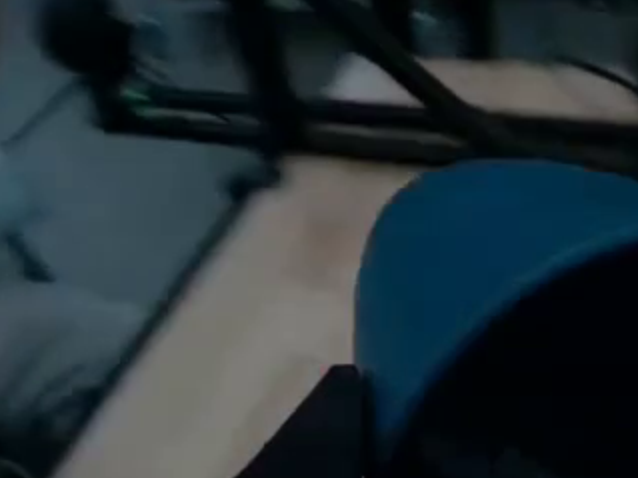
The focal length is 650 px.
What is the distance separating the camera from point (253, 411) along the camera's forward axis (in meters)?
0.47

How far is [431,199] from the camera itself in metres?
0.13

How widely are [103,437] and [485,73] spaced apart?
0.51m

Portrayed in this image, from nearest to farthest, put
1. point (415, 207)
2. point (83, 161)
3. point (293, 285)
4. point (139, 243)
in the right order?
point (415, 207) → point (293, 285) → point (139, 243) → point (83, 161)

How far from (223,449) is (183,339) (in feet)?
0.38

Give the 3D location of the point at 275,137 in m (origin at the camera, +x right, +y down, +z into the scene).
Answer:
(-0.045, -0.102, 0.664)

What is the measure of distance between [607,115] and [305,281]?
310 mm

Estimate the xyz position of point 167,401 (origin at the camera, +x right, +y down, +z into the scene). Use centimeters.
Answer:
(-11.8, 12.5, 49.1)

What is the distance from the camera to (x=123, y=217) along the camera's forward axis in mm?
1891

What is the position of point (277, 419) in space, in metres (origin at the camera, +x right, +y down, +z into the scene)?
(-0.031, 0.129, 0.458)

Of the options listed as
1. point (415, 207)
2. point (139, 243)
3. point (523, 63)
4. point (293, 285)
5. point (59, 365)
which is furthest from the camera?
point (139, 243)

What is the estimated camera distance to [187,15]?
2.71 metres

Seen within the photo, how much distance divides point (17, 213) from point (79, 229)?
103.2cm

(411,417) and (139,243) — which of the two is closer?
(411,417)

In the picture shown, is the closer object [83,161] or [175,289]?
[175,289]

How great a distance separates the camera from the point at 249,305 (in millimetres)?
544

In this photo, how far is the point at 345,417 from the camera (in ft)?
0.27

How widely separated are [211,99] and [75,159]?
159.1 centimetres

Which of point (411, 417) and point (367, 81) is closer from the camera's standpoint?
point (411, 417)

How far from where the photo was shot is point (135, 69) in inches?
30.22

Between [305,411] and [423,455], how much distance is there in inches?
0.69

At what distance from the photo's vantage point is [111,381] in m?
0.52

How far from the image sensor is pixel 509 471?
0.07 meters
